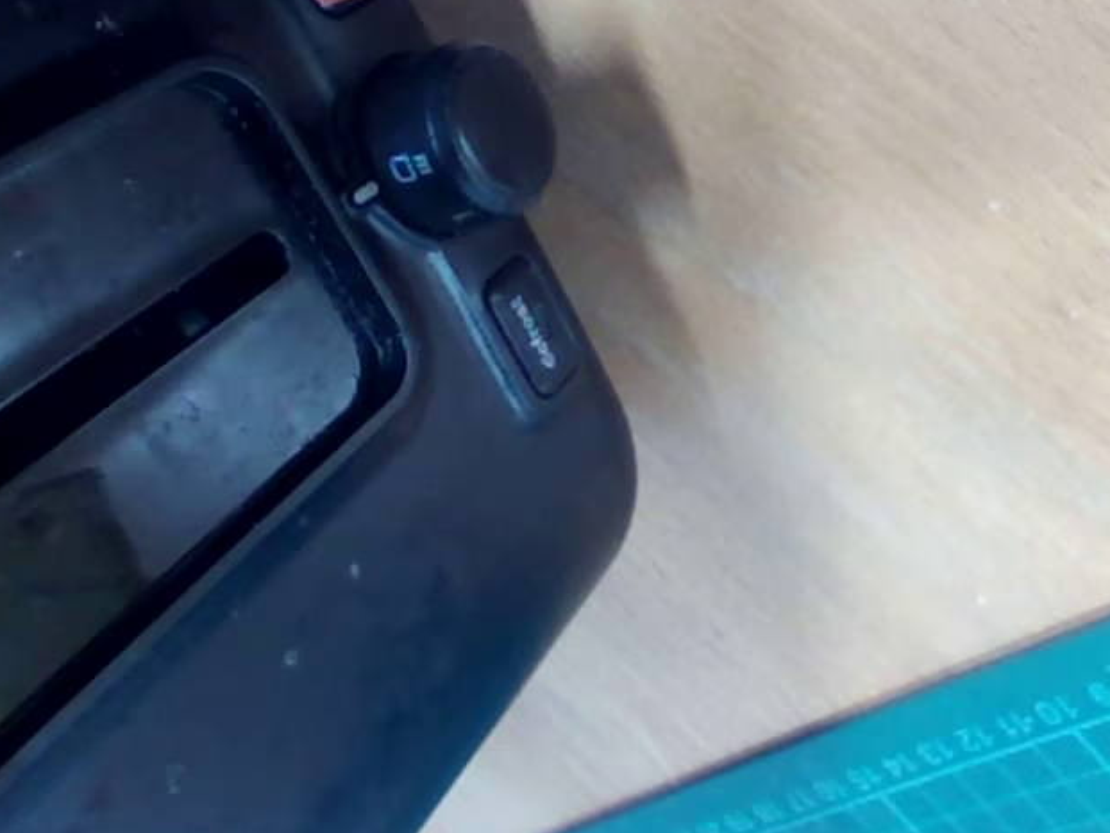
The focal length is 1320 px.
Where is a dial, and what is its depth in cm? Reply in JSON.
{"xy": [458, 138], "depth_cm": 24.8}
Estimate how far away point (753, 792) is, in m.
0.429
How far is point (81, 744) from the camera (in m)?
0.194
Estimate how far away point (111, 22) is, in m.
0.213
